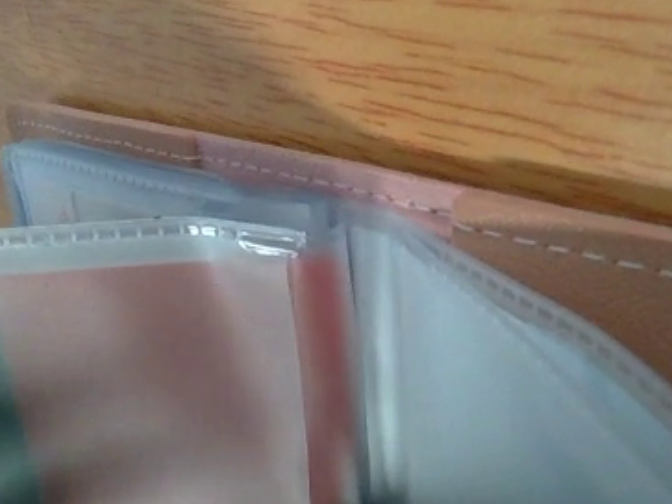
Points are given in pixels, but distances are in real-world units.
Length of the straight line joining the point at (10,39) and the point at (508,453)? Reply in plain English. Just about 0.117 meters.
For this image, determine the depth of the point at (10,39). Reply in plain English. 0.137 meters or so.
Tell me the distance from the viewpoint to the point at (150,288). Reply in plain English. It's 0.085 meters away.
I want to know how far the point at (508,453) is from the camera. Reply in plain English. About 0.070 meters from the camera.
